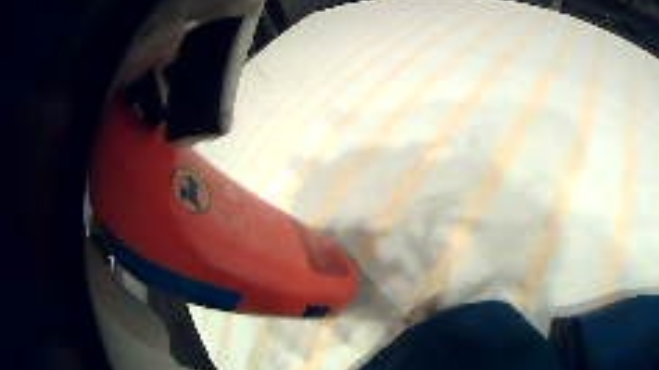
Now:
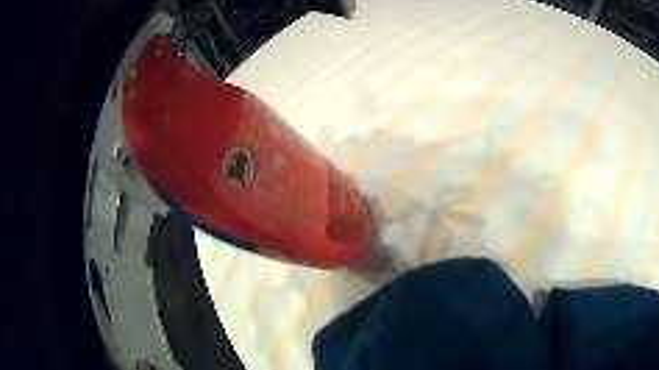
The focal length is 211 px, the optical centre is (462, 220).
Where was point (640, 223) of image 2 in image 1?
[641, 217]
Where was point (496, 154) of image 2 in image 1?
[482, 168]
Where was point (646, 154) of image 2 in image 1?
[635, 142]
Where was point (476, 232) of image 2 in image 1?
[475, 255]
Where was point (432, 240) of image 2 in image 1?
[429, 269]
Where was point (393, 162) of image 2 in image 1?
[374, 192]
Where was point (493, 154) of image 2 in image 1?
[479, 168]
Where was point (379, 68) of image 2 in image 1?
[348, 91]
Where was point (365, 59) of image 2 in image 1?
[333, 84]
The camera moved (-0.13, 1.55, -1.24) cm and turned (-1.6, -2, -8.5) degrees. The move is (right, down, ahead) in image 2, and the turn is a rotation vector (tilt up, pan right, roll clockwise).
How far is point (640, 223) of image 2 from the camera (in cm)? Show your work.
Same point in image 1: (641, 217)
Lens distortion: too large to triangulate
Depth ≈ 18.2 cm
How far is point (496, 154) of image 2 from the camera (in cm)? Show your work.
Same point in image 1: (482, 168)
Lens distortion: small
With the camera's turn undone = (482, 168) rotated by (1.6, 2, 8.5) degrees = (498, 166)
Disparity in y = 166 - 154 = 12 px
Pixels from centre = 166 - 220 = -54 px
Depth = (focal length * move down - pixels from centre * move ahead) / disparity = (211 * 1.55 - (-54) * (-1.24)) / 12 = (327.05 - 66.96) / 12 = 260.09 / 12 = 21.7 cm
